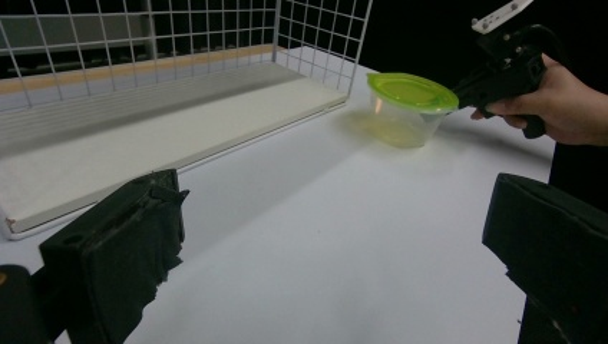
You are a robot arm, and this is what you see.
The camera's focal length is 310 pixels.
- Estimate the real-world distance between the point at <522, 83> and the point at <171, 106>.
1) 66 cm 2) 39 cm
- 2) 39 cm
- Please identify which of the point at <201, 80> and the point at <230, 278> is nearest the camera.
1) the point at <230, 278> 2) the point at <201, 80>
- 1) the point at <230, 278>
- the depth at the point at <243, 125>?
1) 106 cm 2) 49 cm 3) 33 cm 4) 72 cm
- 3) 33 cm
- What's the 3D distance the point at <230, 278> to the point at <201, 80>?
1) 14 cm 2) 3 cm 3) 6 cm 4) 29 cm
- 4) 29 cm
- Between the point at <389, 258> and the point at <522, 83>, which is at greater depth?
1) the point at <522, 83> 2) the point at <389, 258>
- 1) the point at <522, 83>
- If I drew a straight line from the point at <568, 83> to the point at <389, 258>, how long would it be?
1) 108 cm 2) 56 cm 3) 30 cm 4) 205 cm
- 3) 30 cm
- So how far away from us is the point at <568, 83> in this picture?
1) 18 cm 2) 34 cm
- 2) 34 cm
